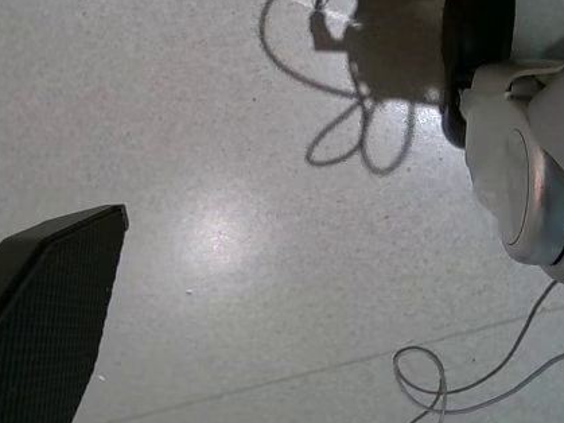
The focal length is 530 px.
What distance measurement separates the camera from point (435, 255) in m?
0.617

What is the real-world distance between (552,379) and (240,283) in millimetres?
396

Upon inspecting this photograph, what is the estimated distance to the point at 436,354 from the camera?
25.98 inches

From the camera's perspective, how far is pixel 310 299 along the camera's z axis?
0.674m

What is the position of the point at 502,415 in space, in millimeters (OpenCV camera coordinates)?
(276, 254, 670)

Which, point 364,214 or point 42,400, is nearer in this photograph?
point 42,400

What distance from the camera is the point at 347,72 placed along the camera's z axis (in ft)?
1.894

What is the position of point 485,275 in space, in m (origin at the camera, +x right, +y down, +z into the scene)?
(0.236, 0.074, 0.613)

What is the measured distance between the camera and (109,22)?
60.6 centimetres

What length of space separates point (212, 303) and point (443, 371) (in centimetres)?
30.5

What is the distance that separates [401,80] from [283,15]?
149mm

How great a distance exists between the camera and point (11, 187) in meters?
0.718

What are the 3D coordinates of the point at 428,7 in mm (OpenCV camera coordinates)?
(156, -216, 540)

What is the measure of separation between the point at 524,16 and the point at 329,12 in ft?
0.683

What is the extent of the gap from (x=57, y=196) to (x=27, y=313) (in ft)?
2.240

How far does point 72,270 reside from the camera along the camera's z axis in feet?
0.291

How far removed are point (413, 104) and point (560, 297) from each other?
27.9 centimetres

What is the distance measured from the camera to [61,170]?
69.1cm

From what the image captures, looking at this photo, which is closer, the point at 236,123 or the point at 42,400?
the point at 42,400

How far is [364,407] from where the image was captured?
707mm

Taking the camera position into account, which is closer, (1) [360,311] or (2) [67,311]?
(2) [67,311]
